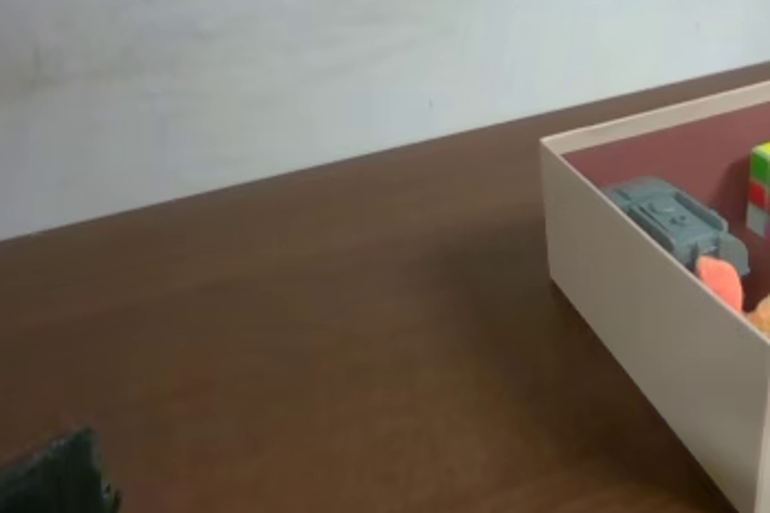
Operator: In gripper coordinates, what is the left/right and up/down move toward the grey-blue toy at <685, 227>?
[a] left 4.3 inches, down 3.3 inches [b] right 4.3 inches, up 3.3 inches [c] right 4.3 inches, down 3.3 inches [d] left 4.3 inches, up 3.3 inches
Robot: c
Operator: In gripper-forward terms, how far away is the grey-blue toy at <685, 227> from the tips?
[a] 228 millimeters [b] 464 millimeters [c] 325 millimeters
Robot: a
